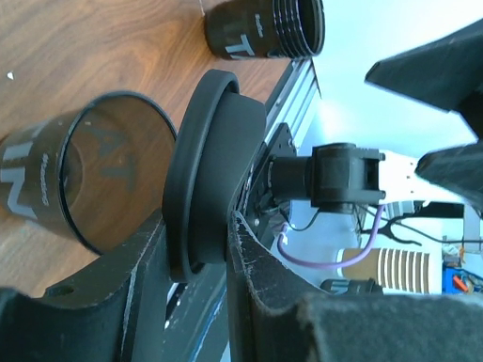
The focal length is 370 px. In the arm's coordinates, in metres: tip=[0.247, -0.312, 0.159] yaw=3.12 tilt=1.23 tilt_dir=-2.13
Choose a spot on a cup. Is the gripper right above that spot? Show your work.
Cup: at (273, 21)
Going straight down, the gripper lands at: (11, 206)
Offset right in the picture: about 0.196 m
Offset up in the picture: about 0.177 m
Picture right, in the arm's axes = (cos(yaw), sin(yaw)) = (cos(3.12), sin(3.12)) = (-1.000, 0.022)
Picture up, in the arm's axes = (-sin(yaw), cos(yaw)) = (-0.022, -1.000)
Move = offset right * picture right + offset up * picture up = 0.196 * (-1.000, 0.022) + 0.177 * (-0.022, -1.000) = (-0.200, -0.173) m
New position = tip + move = (0.247, -0.312) + (-0.200, -0.173) = (0.047, -0.485) m
Distance to move = sqrt((-0.200)^2 + (-0.173)^2) = 0.264 m
Lined up (within 0.02 m)? 0.264 >= 0.02, so no
